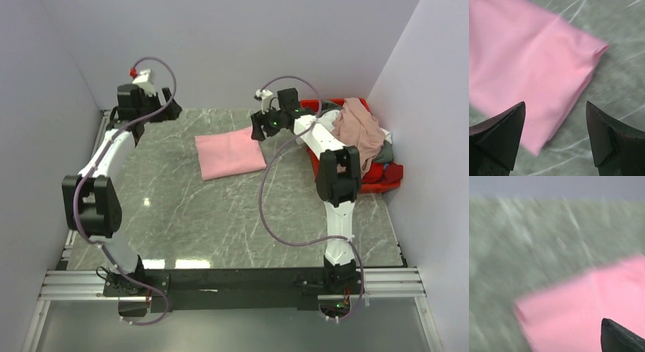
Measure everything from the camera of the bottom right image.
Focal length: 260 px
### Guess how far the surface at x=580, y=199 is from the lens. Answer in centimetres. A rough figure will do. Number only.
49

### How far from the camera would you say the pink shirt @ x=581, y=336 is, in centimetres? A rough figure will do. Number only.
39

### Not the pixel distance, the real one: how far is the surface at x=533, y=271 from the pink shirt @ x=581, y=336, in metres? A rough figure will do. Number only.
0.13

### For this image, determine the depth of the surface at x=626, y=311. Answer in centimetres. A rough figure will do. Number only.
45

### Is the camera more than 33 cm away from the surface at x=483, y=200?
yes

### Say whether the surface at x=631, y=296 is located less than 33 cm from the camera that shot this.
no

